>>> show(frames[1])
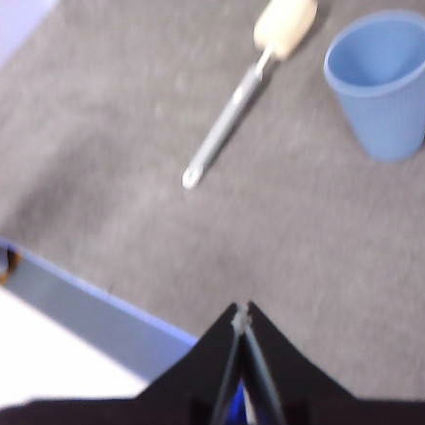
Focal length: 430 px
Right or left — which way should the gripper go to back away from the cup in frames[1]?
Left.
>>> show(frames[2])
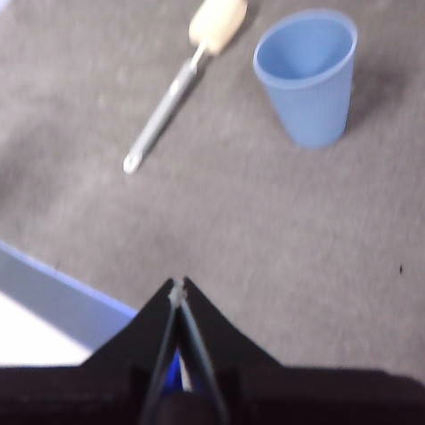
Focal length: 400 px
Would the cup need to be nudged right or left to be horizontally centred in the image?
Left.
